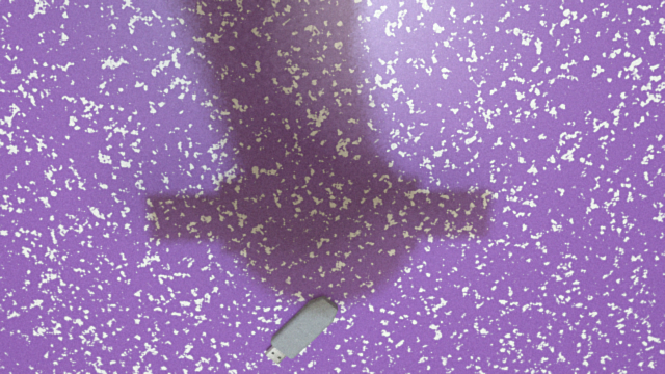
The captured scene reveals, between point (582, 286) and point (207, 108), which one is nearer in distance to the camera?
point (207, 108)

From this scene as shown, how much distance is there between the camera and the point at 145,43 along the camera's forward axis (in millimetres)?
236

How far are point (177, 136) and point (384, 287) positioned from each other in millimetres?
109

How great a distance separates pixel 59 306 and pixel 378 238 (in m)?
0.144

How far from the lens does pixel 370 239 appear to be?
26.6 cm

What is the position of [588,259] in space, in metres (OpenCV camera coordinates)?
(0.110, 0.031, 0.270)

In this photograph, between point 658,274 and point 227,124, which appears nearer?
point 227,124

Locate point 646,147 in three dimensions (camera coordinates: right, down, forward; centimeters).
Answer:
(12.6, -1.6, 25.2)

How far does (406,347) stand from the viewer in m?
0.286

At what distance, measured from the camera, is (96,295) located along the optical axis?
0.903 ft

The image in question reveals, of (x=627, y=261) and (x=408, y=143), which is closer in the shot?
(x=408, y=143)

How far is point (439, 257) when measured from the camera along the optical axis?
0.270 metres

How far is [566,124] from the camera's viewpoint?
0.248 metres

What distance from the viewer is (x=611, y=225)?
0.265 metres

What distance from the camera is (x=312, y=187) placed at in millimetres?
257

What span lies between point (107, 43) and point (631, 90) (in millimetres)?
201

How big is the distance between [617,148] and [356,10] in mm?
118
